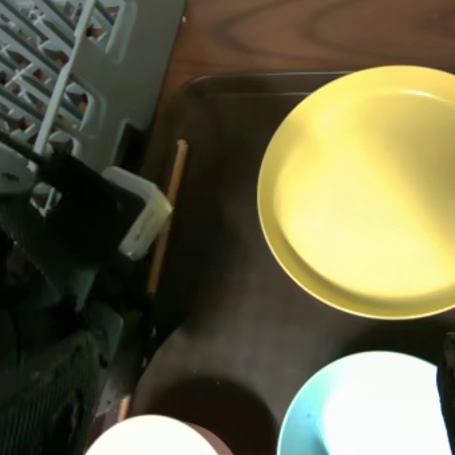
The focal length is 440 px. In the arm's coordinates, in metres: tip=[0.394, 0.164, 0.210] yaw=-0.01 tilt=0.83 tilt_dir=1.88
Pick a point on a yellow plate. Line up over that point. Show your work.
Yellow plate: at (398, 188)
Going straight down, the gripper lands at: (362, 370)
Gap right in the picture ≈ 0.032 m
Gap up in the picture ≈ 0.124 m
Picture right, in the arm's axes = (cos(yaw), sin(yaw)) = (cos(-0.01), sin(-0.01)) = (1.000, -0.010)
Picture up, in the arm's axes = (-sin(yaw), cos(yaw)) = (0.010, 1.000)
Move = gap right · picture right + gap up · picture up = 0.032 · (1.000, -0.010) + 0.124 · (0.010, 1.000) = (0.033, 0.124) m
Target = tip + move = (0.394, 0.164) + (0.033, 0.124) = (0.427, 0.288) m
Distance to move = √(0.033² + 0.124²) = 0.128 m
Lined up to begin with (within 0.02 m)? 0.128 ≥ 0.02, so no
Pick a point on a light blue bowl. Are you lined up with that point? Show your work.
Light blue bowl: at (366, 408)
Going straight down, the gripper lands at: (362, 370)
Gap right in the picture ≈ -0.002 m
Gap up in the picture ≈ -0.023 m
Picture right, in the arm's axes = (cos(yaw), sin(yaw)) = (cos(-0.01), sin(-0.01)) = (1.000, -0.010)
Picture up, in the arm's axes = (-sin(yaw), cos(yaw)) = (0.010, 1.000)
Move = gap right · picture right + gap up · picture up = -0.002 · (1.000, -0.010) + (-0.023) · (0.010, 1.000) = (-0.002, -0.023) m
Target = tip + move = (0.394, 0.164) + (-0.002, -0.023) = (0.392, 0.141) m
Distance to move = √((-0.002)² + (-0.023)²) = 0.023 m
Lined up (within 0.02 m)? 0.023 ≥ 0.02, so no
